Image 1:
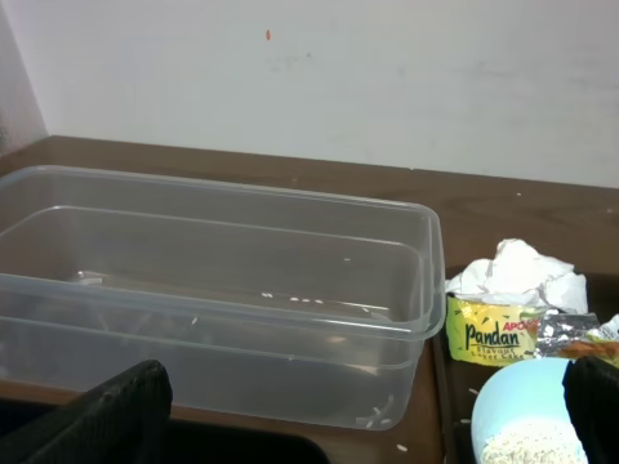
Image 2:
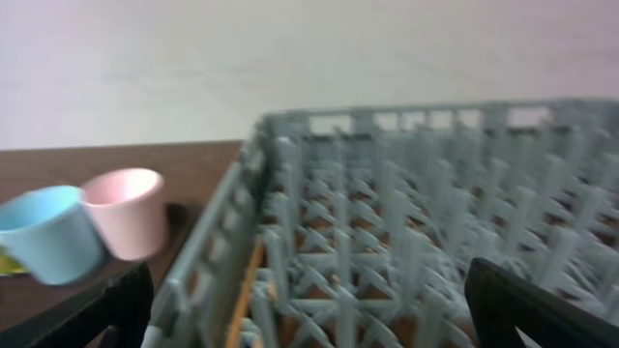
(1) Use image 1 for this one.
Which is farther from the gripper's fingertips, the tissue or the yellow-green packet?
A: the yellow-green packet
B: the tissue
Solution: B
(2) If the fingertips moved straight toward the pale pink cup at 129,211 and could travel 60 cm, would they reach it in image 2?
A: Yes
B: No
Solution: A
